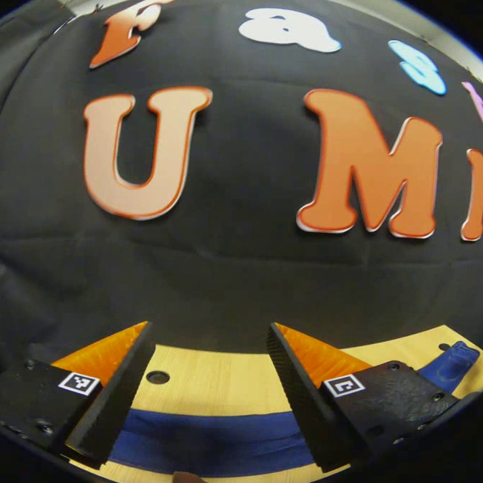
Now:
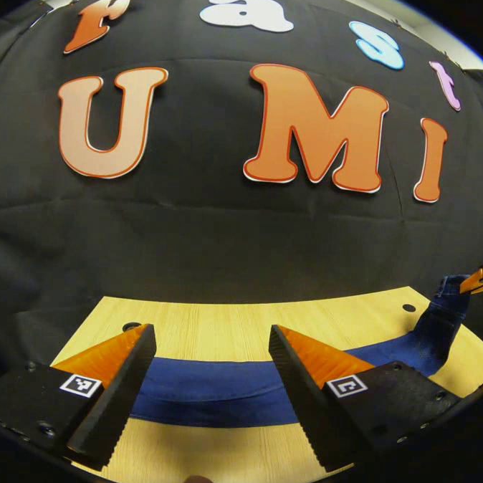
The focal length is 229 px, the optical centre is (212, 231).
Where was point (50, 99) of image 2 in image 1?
[74, 119]
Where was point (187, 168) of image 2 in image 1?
[231, 211]
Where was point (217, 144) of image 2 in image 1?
[266, 183]
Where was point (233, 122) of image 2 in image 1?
[284, 158]
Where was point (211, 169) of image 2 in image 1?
[258, 213]
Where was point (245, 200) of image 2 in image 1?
[294, 251]
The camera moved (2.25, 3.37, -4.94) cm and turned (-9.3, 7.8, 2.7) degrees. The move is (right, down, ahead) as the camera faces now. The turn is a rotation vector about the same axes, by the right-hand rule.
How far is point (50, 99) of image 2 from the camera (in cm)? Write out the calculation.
In image 1: (74, 119)
Lens distortion: too large to triangulate
Depth: about 31.1 cm
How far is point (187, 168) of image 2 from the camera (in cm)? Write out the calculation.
In image 1: (231, 211)
Lens distortion: too large to triangulate
Depth: about 37.7 cm
